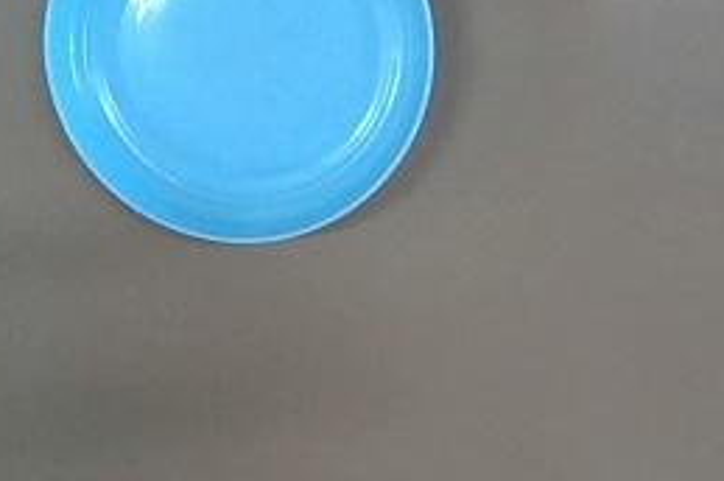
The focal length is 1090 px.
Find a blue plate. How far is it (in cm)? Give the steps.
Position in the image: (239, 34)
Opposite edges: (46, 46), (431, 46)
Size in pixels = 431 - 46 = 385 px
Actual size ≈ 19.5 cm
Distance from the camera = focal length · actual size / size in pixels = 1090 · 19.5 / 385 = 55.2 cm
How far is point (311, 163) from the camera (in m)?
0.57
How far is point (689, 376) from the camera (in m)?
0.59
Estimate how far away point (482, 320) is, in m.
0.59
